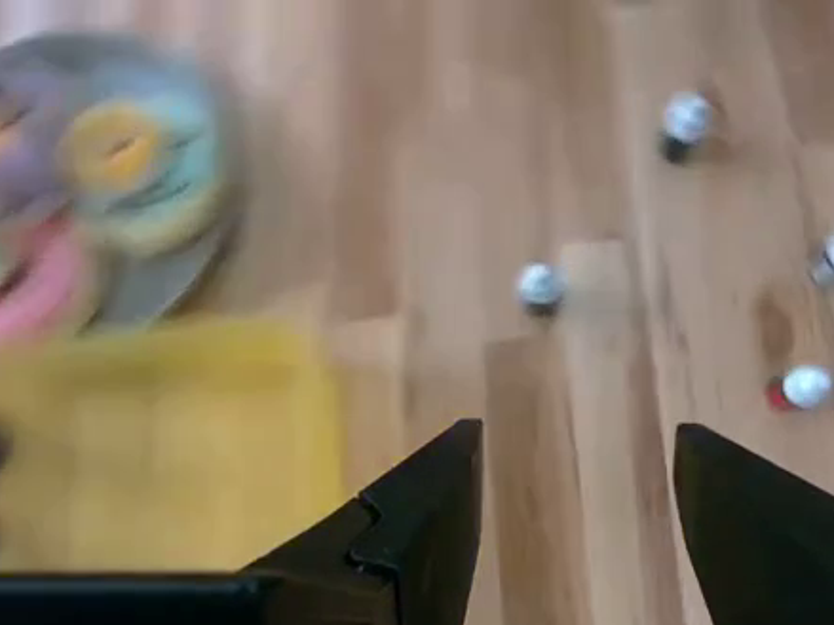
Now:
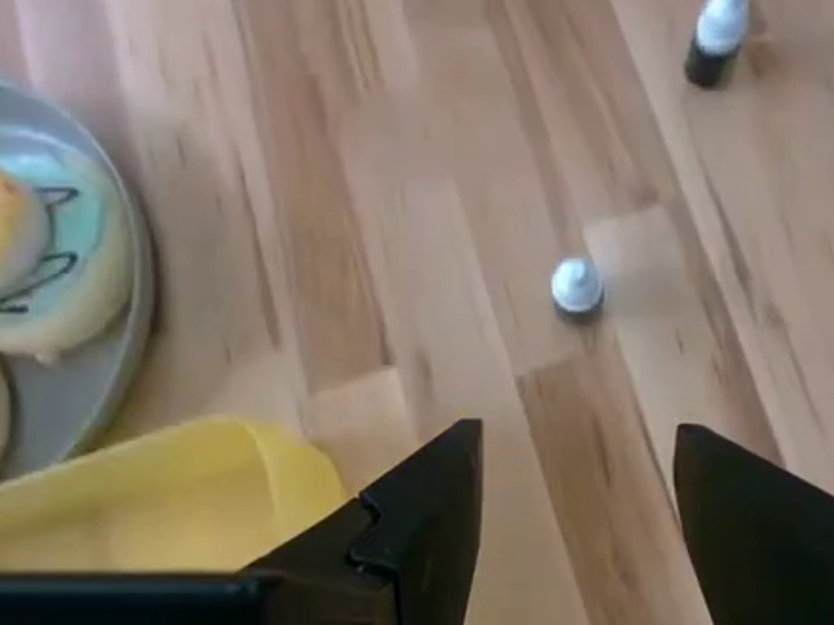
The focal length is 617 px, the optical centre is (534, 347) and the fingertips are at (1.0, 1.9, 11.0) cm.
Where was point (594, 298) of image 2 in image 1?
[553, 297]
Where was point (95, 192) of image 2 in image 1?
[208, 143]
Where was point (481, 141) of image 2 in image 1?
[499, 163]
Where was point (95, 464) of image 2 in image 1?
[158, 346]
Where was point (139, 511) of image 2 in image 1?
[184, 394]
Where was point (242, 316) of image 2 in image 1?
[295, 254]
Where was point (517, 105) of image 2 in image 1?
[531, 143]
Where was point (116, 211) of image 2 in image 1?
[220, 160]
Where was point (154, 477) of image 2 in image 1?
[200, 367]
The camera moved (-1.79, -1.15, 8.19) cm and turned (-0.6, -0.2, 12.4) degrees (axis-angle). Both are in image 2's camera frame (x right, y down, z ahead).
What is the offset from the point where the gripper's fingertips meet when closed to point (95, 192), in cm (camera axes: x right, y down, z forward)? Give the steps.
Match in image 1: (208, 143)
Lens distortion: small
Without the rotation = (208, 143) rotated by (0.6, 0.2, -12.4) degrees = (173, 211)
Parallax in x = 173 - 95 = 78 px
Pixels from centre = 173 - 534 = -361 px
Depth = (focal length · move right - pixels from centre · move ahead) / parallax = (617 · (-1.79) - (-361) · 8.19) / 78 = (-1104.43 - (-2956.59)) / 78 = 1852.16 / 78 = 23.7 cm
Right of the camera ≈ -17.1 cm
Down from the camera ≈ -6.0 cm
From the fingertips = (right, down, depth) - fingertips = (-17.1, -6.0, 23.7) - (1.0, 1.9, 11.0) = (-18.1, -7.9, 12.7) cm
Is that point where the fingertips would close? no
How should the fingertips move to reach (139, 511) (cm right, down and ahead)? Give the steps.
Match in image 1: (184, 394)
Lens distortion: small
Without the rotation = (184, 394) rotated by (0.6, 0.2, -12.4) degrees = (205, 461)
Parallax in x = 205 - 139 = 66 px
Pixels from centre = 205 - 534 = -329 px
Depth = (focal length · move right - pixels from centre · move ahead) / parallax = (617 · (-1.79) - (-329) · 8.19) / 66 = (-1104.43 - (-2694.51)) / 66 = 1590.08 / 66 = 24.1 cm
Right of the camera ≈ -15.6 cm
Down from the camera ≈ 6.5 cm
From the fingertips = (right, down, depth) - fingertips = (-15.6, 6.5, 24.1) - (1.0, 1.9, 11.0) = (-16.6, 4.6, 13.1) cm
Is that point where the fingertips would close? no
